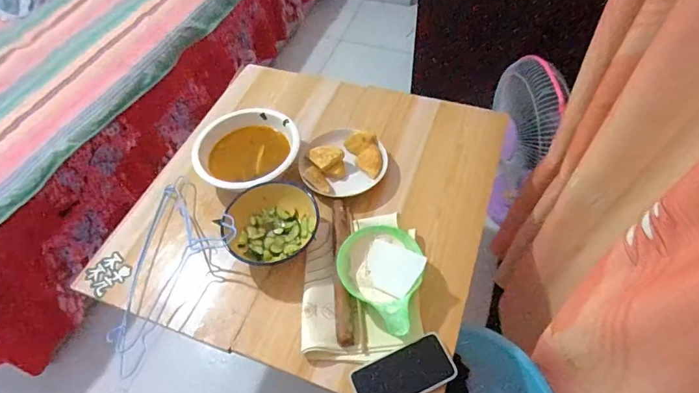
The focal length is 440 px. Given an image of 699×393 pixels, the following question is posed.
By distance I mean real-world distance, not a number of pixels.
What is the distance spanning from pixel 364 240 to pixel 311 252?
0.347ft

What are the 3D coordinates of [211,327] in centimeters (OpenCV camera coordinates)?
(-24.0, 22.8, 75.7)

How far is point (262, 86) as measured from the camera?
1148 mm

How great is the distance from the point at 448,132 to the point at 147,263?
68.7cm

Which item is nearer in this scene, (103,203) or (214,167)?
(214,167)

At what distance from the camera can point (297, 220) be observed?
0.840 metres

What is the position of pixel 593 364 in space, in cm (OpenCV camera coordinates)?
(28.4, 19.5, 51.0)

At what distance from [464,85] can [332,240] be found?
811 mm

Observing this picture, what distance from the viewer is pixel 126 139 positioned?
128.7 centimetres

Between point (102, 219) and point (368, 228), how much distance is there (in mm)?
880

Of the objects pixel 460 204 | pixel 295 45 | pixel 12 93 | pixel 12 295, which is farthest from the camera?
pixel 295 45

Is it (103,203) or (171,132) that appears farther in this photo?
(171,132)

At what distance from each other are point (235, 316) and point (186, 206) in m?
0.275

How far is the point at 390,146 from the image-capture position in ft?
3.185

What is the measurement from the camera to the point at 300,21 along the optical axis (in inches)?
80.24

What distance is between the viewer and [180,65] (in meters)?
1.421

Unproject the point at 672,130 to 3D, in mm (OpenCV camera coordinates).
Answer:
(430, -88, 585)

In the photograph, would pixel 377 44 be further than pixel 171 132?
Yes

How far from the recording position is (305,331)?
0.716 m

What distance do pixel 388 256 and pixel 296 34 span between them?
1.570 meters

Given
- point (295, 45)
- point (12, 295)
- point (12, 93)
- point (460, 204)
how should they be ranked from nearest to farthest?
point (460, 204)
point (12, 295)
point (12, 93)
point (295, 45)

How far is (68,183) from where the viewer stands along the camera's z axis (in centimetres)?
115.2

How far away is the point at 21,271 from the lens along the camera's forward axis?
3.537ft
